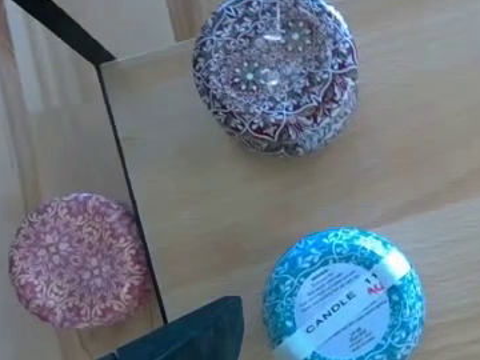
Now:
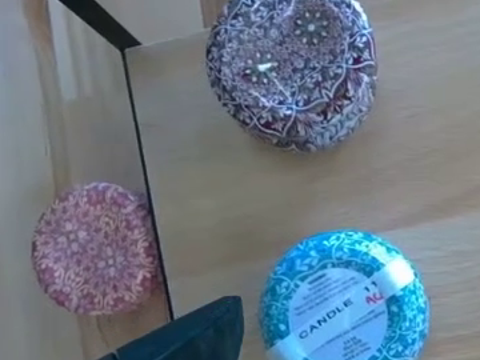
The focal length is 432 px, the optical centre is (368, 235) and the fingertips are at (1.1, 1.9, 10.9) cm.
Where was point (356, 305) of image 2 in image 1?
[358, 297]
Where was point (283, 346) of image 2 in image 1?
[291, 342]
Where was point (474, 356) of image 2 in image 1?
[466, 340]
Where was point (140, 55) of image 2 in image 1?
[116, 69]
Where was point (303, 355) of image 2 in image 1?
[311, 349]
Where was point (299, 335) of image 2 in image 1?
[306, 330]
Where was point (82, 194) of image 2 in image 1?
[61, 205]
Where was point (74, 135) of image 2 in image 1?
[42, 148]
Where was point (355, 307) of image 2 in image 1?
[358, 299]
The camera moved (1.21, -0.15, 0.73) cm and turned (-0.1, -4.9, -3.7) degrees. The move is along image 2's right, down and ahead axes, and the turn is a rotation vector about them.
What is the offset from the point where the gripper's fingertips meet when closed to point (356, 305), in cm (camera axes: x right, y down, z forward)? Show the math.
Same point in image 1: (358, 297)
Lens distortion: small
Without the rotation = (358, 297) rotated by (0.1, 4.9, 3.7) degrees = (391, 297)
Disparity in x = 391 - 356 = 35 px
Pixels from centre = 391 - 368 = 23 px
Depth = (focal length * move right - pixels from centre * move ahead) / disparity = (432 * 1.21 - 23 * 0.73) / 35 = (522.72 - 16.79) / 35 = 505.93 / 35 = 14.5 cm
Right of the camera = (x - centre x) * depth / focal length = (356 - 368) * 14.5 / 432 = -0.4 cm
Down from the camera = (y - centre y) * depth / focal length = (305 - 235) * 14.5 / 432 = 2.3 cm
Offset = (right, down, depth) - fingertips = (-0.4, 2.3, 14.5) - (1.1, 1.9, 10.9) = (-1.5, 0.4, 3.6) cm
If I closed now, would that point be between the fingertips? no
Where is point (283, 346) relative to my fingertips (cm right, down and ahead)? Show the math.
Same point in image 1: (291, 342)
Lens distortion: small
Without the rotation = (291, 342) rotated by (0.1, 4.9, 3.7) degrees = (322, 336)
Disparity in x = 322 - 283 = 39 px
Pixels from centre = 322 - 368 = -46 px
Depth = (focal length * move right - pixels from centre * move ahead) / disparity = (432 * 1.21 - (-46) * 0.73) / 39 = (522.72 - (-33.58)) / 39 = 556.3 / 39 = 14.3 cm
Right of the camera = (x - centre x) * depth / focal length = (283 - 368) * 14.3 / 432 = -2.8 cm
Down from the camera = (y - centre y) * depth / focal length = (346 - 235) * 14.3 / 432 = 3.7 cm
Offset = (right, down, depth) - fingertips = (-2.8, 3.7, 14.3) - (1.1, 1.9, 10.9) = (-3.9, 1.8, 3.4) cm
If I closed now, would that point be between the fingertips? no
